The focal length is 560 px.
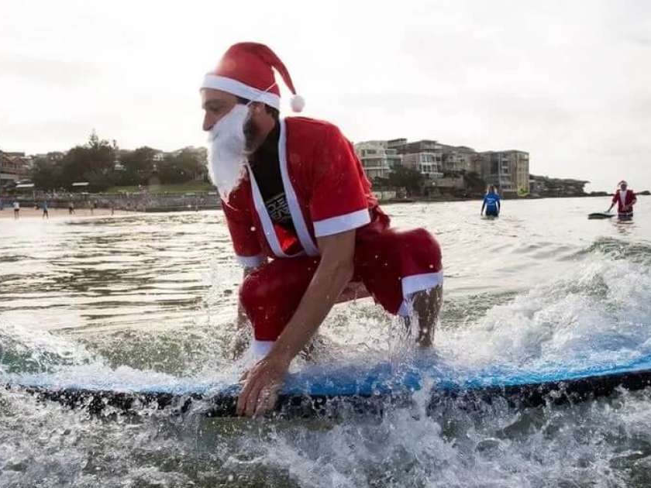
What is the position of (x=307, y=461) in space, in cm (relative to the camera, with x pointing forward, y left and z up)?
(208, 7, -80)

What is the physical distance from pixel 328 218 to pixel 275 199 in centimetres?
36

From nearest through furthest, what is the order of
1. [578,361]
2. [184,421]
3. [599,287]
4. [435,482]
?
[435,482]
[184,421]
[578,361]
[599,287]

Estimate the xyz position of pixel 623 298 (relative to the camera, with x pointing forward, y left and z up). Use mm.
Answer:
(4708, -2454, -450)

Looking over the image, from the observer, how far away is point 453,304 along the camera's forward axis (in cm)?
558

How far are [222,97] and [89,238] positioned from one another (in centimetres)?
1641

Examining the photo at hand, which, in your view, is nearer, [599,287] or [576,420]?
[576,420]

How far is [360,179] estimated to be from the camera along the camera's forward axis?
8.52ft

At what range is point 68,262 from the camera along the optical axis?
10.1 meters

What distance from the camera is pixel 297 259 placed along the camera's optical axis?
2.65 m

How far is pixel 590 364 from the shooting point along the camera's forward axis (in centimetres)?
270

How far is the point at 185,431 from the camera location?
2.35 m

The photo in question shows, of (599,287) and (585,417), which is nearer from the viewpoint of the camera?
(585,417)

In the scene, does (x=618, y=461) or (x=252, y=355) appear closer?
(x=618, y=461)

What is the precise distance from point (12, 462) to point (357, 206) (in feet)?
5.35

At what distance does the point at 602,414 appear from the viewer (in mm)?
2404

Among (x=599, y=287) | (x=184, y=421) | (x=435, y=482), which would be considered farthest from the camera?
(x=599, y=287)

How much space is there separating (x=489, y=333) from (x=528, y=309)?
1111 millimetres

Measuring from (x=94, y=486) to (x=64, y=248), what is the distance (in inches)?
506

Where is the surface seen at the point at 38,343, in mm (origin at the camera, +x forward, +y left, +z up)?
(3475, 1788, -620)

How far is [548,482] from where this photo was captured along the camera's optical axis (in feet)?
6.19

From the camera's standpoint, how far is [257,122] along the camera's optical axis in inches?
97.3

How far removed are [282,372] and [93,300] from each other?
4461mm
